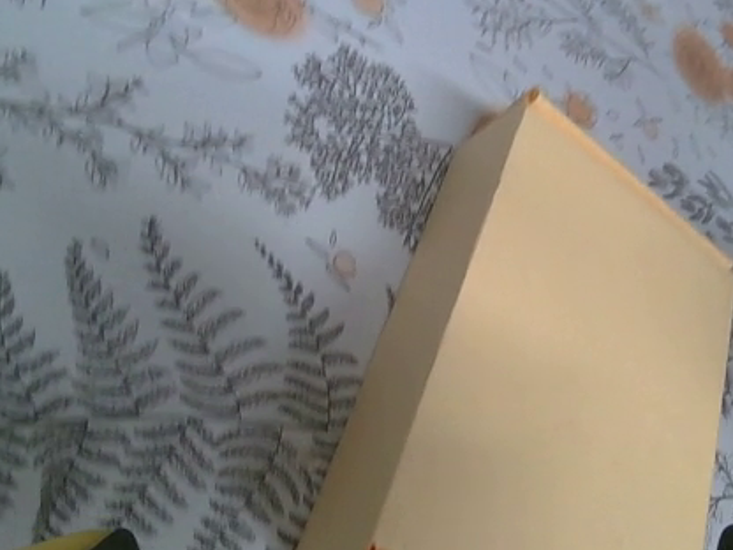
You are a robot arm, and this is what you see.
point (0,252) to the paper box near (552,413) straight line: 0.138 m
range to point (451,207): 0.216 m
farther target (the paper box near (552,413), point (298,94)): point (298,94)
